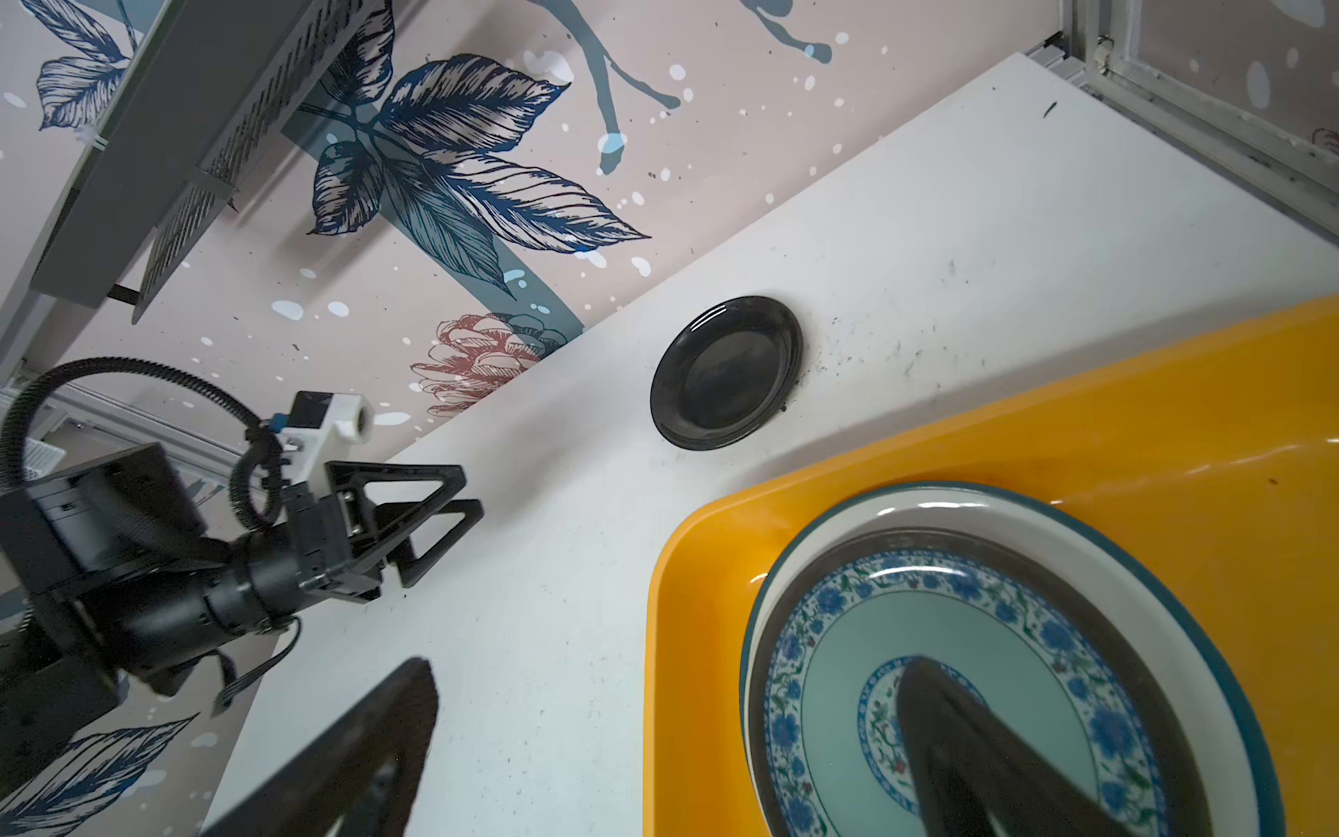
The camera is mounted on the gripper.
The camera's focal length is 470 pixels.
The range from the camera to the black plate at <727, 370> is 43 cm.
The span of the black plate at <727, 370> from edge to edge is 15 cm.
